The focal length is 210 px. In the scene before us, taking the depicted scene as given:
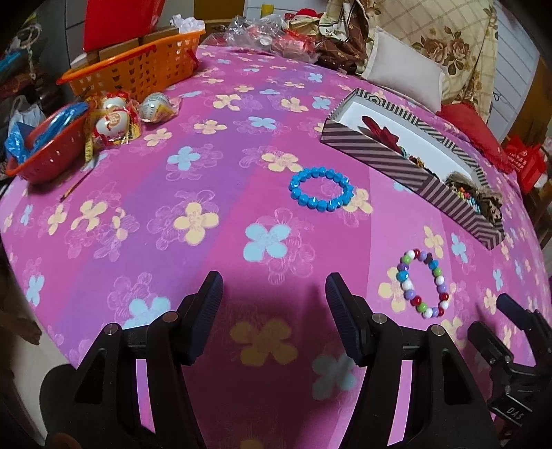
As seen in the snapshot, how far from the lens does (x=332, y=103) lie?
0.347 m

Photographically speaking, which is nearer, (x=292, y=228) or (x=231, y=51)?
(x=292, y=228)

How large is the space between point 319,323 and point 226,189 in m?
0.141

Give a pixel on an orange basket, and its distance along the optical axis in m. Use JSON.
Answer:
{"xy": [138, 71], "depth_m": 0.234}

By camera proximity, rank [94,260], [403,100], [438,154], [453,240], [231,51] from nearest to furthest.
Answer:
[94,260], [453,240], [438,154], [403,100], [231,51]

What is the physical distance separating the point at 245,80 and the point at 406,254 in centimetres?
44.2

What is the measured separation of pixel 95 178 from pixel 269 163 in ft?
0.703

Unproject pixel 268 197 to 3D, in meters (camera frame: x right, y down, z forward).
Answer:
(-0.004, -0.027, 0.196)

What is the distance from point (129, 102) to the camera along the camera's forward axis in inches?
9.30

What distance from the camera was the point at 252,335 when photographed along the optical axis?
128mm

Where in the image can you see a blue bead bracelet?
(322, 189)

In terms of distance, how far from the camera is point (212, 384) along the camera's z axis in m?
0.105

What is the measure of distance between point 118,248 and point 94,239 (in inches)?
1.36

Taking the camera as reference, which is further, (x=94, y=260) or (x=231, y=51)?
(x=231, y=51)

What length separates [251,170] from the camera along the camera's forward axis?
0.700ft

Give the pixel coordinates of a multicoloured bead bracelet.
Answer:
(423,284)

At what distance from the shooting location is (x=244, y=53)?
0.560 metres

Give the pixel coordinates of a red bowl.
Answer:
(45, 152)

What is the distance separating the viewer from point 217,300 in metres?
0.109

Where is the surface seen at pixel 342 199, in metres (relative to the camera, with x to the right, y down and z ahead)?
(0.066, -0.025, 0.196)

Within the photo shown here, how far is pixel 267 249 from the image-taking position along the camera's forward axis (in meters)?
0.166
